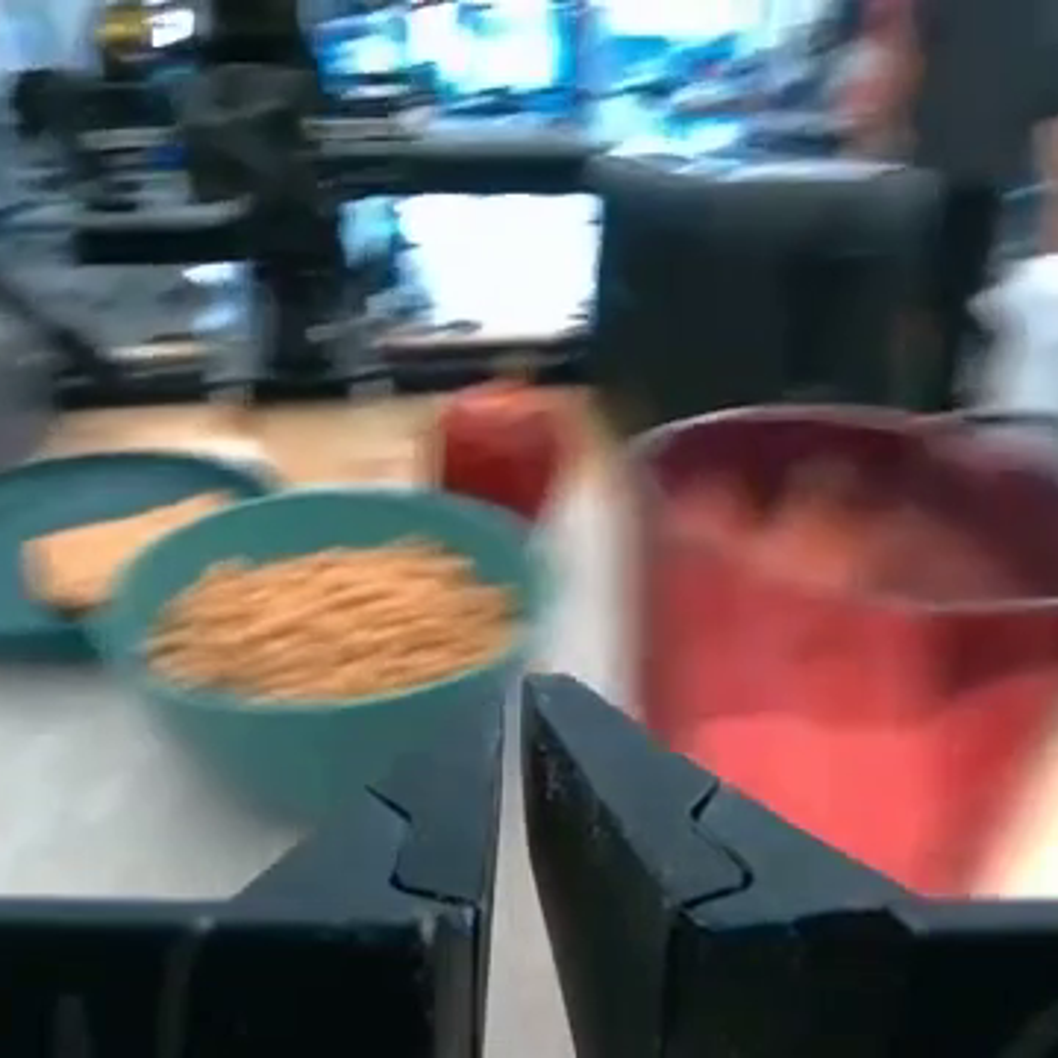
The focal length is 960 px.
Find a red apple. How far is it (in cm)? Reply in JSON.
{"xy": [504, 424], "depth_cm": 44.8}
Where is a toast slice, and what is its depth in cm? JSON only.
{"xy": [72, 559], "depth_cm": 45.6}
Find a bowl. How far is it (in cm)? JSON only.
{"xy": [301, 750], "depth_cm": 27.3}
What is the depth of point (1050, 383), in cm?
256.4
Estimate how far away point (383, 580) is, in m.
0.36
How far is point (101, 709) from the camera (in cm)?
37.9
